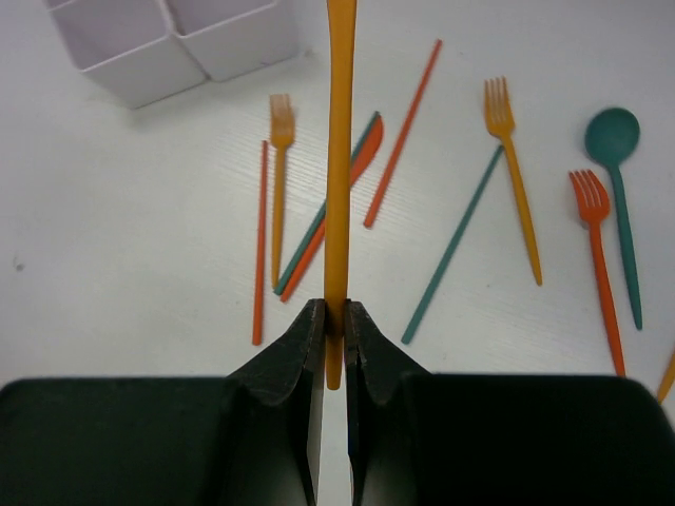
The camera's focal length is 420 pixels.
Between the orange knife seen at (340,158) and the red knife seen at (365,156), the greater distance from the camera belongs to the red knife.
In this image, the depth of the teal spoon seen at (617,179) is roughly 33.1 centimeters.
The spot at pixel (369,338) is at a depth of 10.2 centimeters.
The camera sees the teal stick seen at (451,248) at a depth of 34.6 centimeters.
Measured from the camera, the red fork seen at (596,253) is 32.5 centimeters away.
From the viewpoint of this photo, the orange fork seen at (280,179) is 37.6 centimeters away.
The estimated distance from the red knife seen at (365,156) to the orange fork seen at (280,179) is 8.0 centimeters.
